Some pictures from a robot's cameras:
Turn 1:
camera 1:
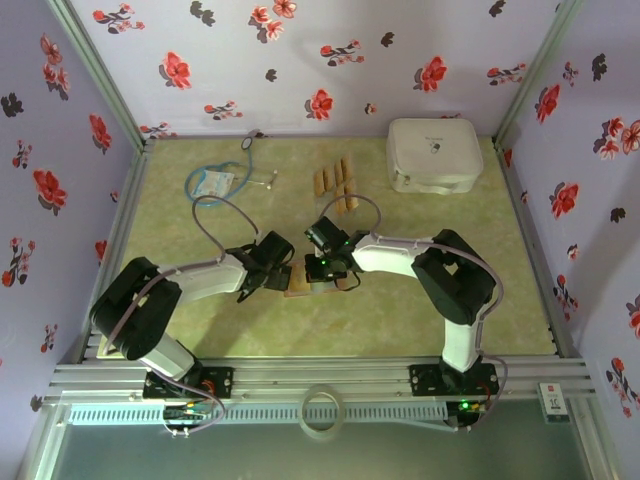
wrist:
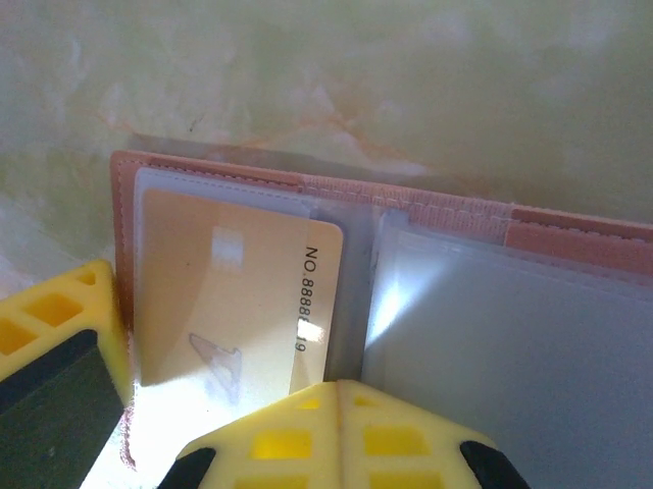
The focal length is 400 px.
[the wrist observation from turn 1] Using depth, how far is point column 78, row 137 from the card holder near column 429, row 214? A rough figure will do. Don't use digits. eleven centimetres
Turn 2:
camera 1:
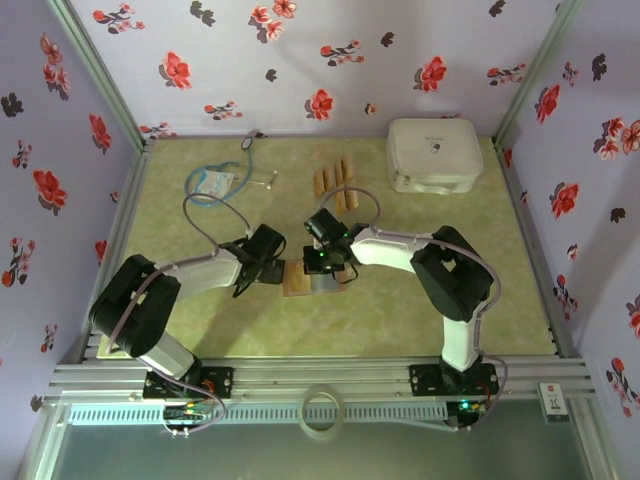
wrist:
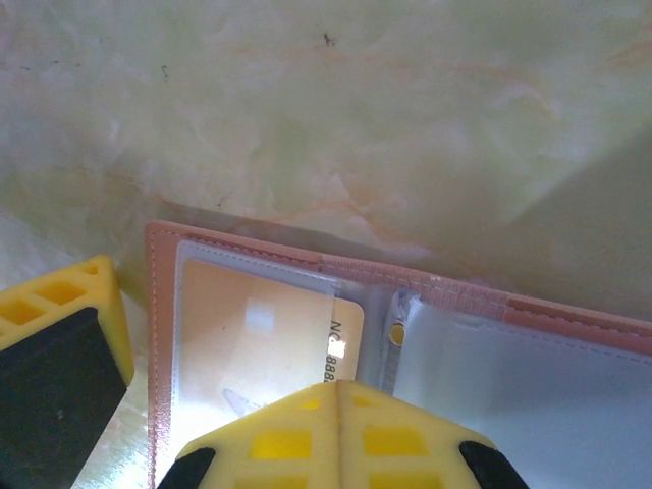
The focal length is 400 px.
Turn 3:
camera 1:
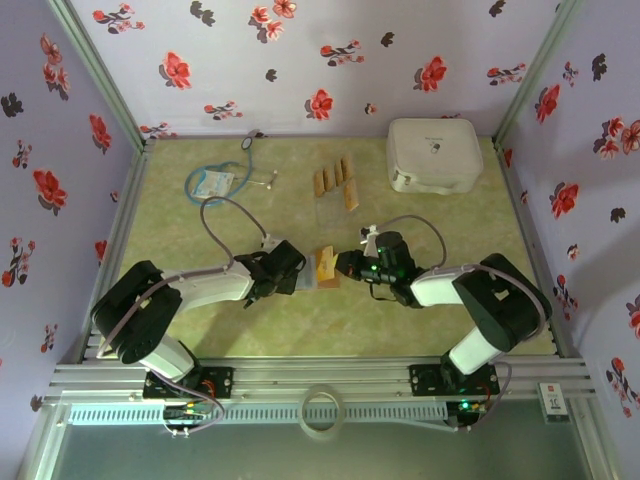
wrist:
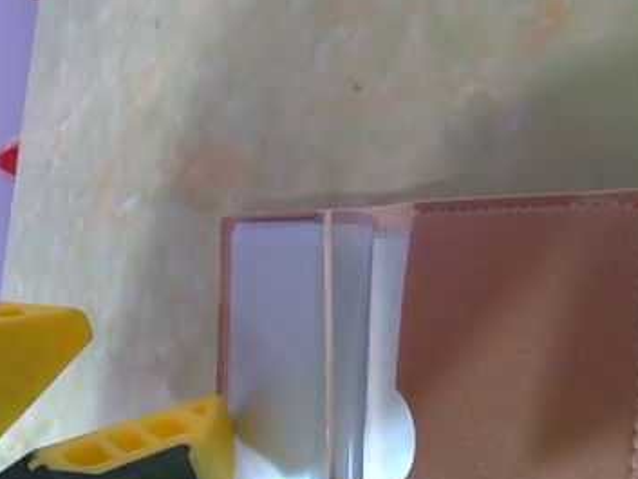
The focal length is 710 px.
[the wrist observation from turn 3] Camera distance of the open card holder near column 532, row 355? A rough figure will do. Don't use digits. thirteen centimetres
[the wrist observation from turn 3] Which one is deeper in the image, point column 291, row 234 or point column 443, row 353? point column 291, row 234
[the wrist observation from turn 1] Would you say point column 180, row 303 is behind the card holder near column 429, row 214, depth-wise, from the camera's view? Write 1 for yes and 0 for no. 1
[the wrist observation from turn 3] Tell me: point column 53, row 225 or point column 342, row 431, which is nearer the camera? point column 342, row 431
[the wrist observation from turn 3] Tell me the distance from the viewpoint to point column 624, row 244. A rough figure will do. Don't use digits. twelve centimetres
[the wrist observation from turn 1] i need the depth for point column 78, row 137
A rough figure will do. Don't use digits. twelve centimetres
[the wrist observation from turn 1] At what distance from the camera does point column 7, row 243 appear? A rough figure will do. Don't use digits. fifteen centimetres
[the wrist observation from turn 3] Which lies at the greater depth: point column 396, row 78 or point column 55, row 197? point column 55, row 197
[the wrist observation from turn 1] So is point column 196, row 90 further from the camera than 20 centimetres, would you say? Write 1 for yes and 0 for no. 0
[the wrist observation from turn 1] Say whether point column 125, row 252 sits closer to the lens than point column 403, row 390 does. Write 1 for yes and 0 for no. 0
